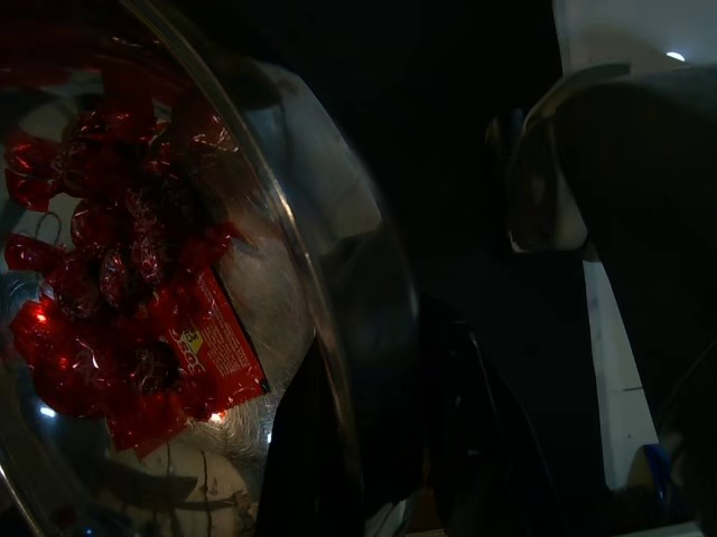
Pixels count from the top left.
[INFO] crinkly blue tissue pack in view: False
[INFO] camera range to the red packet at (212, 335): 15 cm
